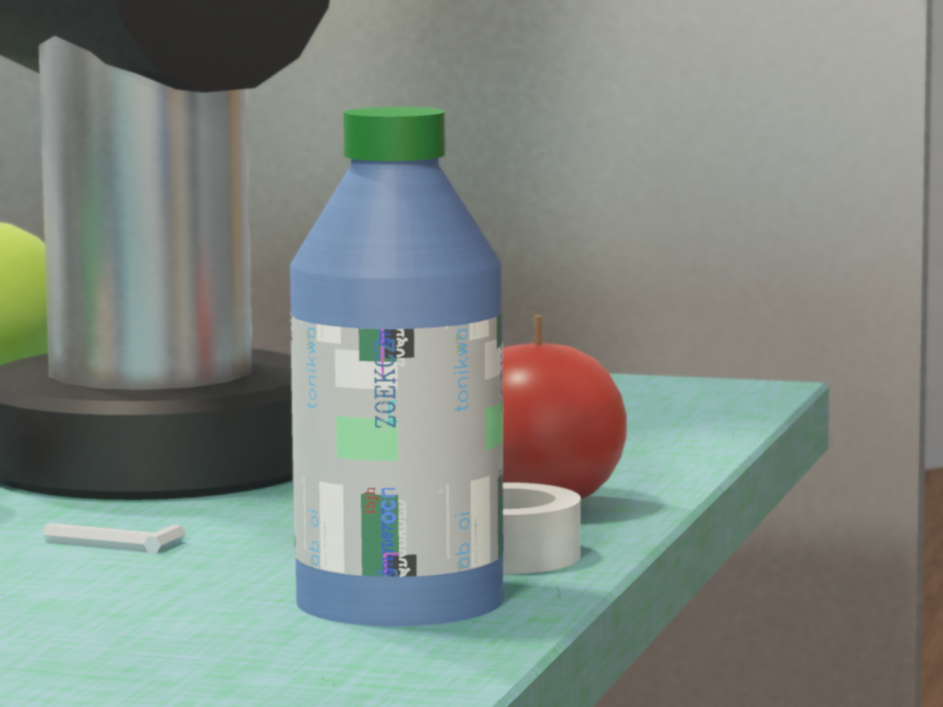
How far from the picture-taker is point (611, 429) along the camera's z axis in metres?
1.07

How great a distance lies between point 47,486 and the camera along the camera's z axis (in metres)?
1.11

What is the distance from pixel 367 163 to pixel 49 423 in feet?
0.74

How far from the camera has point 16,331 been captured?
1.24 metres

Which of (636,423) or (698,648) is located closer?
(636,423)

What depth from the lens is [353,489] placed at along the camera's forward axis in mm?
929

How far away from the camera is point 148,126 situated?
1.11 m

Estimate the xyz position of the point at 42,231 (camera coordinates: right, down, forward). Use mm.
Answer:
(-219, -62, 1624)

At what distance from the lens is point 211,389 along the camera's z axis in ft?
3.69

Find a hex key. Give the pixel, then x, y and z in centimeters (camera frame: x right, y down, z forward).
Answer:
[115, 537], at (-11.6, 6.0, 103.4)

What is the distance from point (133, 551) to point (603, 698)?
1.919 ft

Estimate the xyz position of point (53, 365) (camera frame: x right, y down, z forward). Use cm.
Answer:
(-15.0, 0.4, 114.6)

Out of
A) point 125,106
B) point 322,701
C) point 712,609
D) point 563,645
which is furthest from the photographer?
point 712,609

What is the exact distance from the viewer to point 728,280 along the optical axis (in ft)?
5.01

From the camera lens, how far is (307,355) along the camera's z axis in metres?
0.93

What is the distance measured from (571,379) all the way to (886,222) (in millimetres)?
468

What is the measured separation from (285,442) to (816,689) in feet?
1.64
